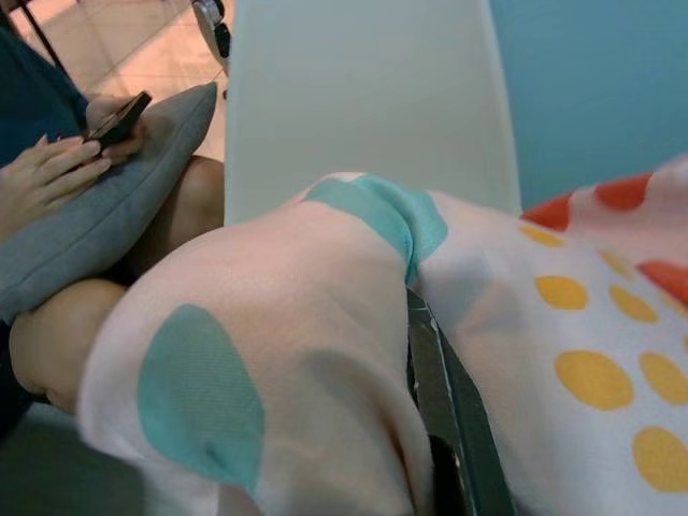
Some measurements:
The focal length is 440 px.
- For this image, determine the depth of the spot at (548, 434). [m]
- Its depth is about 0.077 m.
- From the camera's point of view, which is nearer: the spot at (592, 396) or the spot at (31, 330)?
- The spot at (592, 396) is closer to the camera.
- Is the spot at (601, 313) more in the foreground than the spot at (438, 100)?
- yep
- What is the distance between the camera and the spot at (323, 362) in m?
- I'd estimate 0.061 m.
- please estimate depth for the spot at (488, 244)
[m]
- It's roughly 0.110 m from the lens.
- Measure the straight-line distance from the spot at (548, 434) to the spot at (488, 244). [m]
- I'd say 0.048 m.
